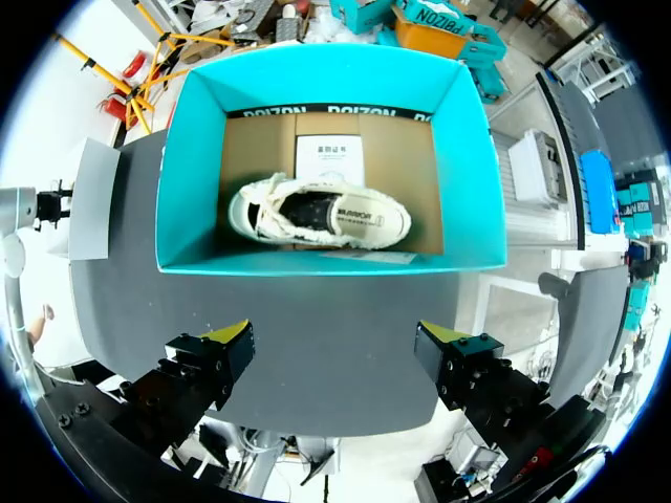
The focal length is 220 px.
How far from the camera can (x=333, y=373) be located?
35.3cm

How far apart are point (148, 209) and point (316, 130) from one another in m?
0.39

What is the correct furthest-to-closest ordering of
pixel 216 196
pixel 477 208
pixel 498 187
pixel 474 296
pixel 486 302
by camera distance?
pixel 486 302 → pixel 474 296 → pixel 216 196 → pixel 477 208 → pixel 498 187

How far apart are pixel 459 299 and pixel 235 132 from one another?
1.698 feet

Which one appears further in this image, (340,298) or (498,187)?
(340,298)

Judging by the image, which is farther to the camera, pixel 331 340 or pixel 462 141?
pixel 331 340

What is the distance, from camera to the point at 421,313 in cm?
35.3

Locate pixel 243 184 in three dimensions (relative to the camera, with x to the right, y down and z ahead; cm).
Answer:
(-15.7, -10.8, 34.2)

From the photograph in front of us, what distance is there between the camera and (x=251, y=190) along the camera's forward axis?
0.897 ft

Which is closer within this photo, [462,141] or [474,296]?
[462,141]

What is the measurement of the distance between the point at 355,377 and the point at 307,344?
0.11 m

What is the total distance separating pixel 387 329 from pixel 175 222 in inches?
14.16

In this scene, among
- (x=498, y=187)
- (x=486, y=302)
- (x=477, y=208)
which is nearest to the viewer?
(x=498, y=187)

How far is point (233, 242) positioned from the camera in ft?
1.12

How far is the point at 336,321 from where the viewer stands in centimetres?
35.1

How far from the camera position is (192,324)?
0.35m

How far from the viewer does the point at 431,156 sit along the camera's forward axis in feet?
1.13

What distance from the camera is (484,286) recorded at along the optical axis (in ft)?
1.33

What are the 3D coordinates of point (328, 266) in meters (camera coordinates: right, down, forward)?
(-0.008, 0.017, 0.215)

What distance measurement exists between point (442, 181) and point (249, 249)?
342 millimetres

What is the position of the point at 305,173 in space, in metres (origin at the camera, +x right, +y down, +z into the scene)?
(-0.051, -0.123, 0.346)

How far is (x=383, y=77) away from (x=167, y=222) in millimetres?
352

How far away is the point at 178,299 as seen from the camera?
1.137 ft
